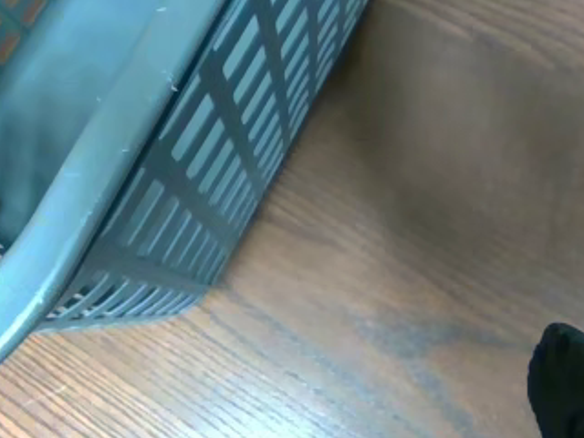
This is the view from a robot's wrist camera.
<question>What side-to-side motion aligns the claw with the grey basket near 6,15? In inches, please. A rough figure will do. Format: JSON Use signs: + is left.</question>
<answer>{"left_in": 7}</answer>
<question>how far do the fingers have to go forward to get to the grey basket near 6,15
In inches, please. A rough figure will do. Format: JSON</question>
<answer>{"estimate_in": 15}</answer>
